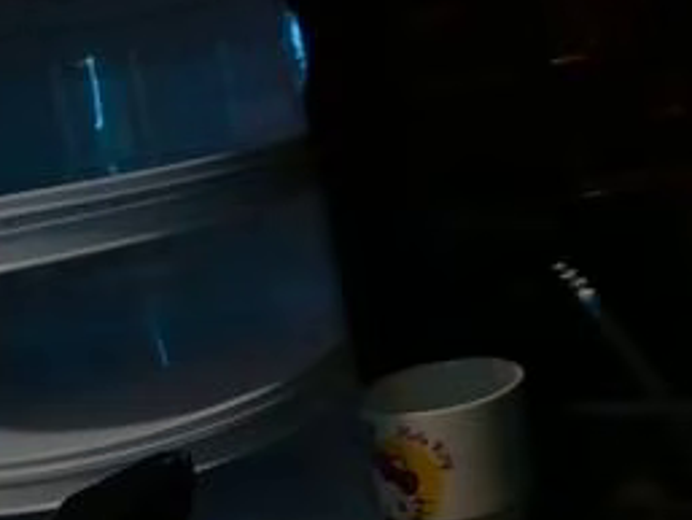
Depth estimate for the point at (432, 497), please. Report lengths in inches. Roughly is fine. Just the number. 20
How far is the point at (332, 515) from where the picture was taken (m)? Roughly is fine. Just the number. 0.53
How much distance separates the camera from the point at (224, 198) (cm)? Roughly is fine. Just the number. 45
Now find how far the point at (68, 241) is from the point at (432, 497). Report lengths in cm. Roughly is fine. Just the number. 22
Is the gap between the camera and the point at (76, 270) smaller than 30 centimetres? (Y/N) N
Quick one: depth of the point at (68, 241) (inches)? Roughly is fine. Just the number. 16
